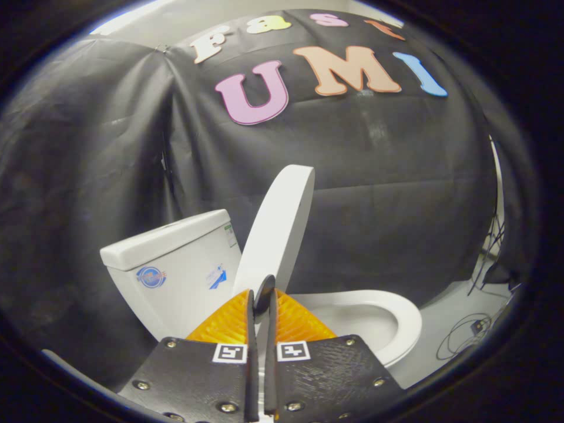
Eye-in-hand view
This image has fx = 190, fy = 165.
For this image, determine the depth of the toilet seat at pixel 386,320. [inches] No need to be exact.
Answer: 13in
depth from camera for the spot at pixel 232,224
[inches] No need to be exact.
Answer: 31in
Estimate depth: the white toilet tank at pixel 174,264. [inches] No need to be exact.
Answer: 11in
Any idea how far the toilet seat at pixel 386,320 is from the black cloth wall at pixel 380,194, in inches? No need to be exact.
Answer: 17in
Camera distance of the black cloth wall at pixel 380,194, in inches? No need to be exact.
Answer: 23in
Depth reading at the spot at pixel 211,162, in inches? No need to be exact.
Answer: 29in
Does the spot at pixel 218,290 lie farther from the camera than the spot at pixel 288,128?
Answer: no
